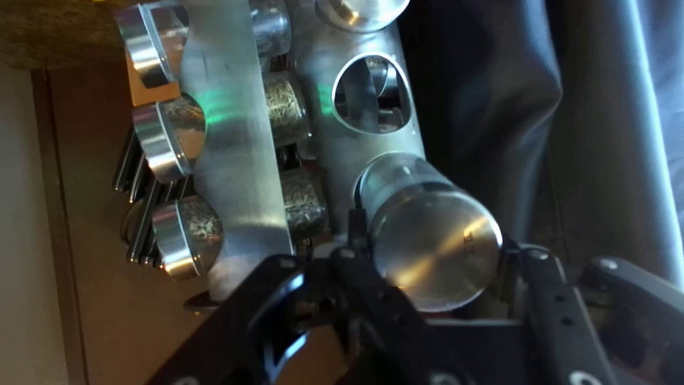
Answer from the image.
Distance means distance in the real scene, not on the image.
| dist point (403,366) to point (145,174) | 18.6 in |
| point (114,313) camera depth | 21.1 in |
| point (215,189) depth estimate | 7.1 in |
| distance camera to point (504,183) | 11.4 in |
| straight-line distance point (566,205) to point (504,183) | 2.9 in |
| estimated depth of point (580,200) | 12.0 in |
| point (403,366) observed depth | 2.8 in |
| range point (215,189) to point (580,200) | 10.7 in |
